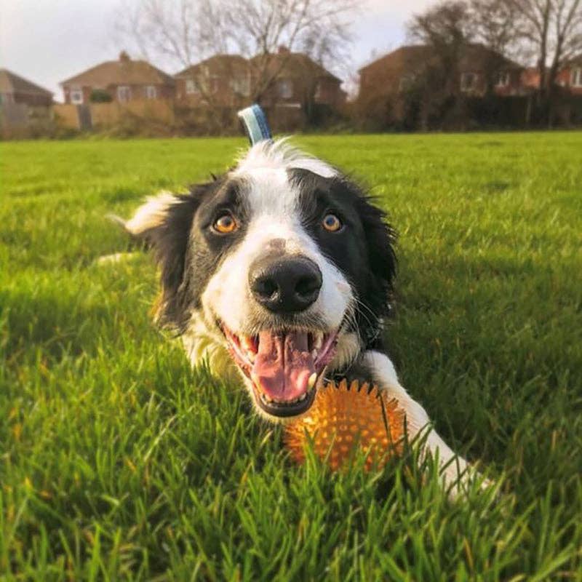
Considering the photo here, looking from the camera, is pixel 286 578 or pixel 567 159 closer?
pixel 286 578

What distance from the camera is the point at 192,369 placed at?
263 cm

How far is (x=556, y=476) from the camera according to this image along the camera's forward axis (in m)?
1.88

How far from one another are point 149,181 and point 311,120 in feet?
91.3

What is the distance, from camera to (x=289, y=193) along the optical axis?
8.95 ft

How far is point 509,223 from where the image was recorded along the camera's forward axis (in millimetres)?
5453

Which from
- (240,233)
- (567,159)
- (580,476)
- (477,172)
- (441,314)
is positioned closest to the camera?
(580,476)

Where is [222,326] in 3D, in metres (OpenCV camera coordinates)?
(-0.29, 0.15, 2.47)

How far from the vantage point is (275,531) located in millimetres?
1543

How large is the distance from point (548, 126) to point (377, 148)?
85.1 feet

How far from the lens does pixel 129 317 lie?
3.40 meters

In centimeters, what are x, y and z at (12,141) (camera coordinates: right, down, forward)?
(-1319, -709, 2791)

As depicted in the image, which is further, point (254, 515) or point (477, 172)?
point (477, 172)

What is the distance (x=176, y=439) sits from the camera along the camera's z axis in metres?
1.99

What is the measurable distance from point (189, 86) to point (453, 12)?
1660cm

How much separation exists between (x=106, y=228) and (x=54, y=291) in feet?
7.23

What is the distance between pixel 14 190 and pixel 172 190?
2.83m

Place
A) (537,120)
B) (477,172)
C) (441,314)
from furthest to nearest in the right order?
(537,120), (477,172), (441,314)

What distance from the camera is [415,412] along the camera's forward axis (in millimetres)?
2240

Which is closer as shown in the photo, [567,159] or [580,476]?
[580,476]

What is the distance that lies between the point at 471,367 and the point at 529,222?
11.3 ft

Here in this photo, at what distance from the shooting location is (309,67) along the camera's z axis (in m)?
34.8

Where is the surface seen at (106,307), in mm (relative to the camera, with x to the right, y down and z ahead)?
(-1094, 97, 3492)
